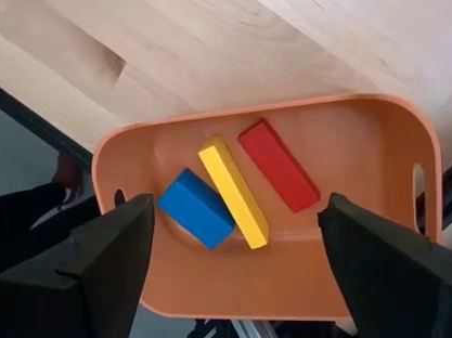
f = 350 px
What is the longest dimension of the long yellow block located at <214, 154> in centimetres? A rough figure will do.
9
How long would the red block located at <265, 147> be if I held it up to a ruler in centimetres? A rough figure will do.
8
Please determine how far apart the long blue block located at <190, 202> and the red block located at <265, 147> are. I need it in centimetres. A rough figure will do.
7
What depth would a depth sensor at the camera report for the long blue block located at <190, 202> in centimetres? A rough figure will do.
28
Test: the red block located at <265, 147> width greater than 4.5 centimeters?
no
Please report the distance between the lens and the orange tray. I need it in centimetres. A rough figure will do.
26
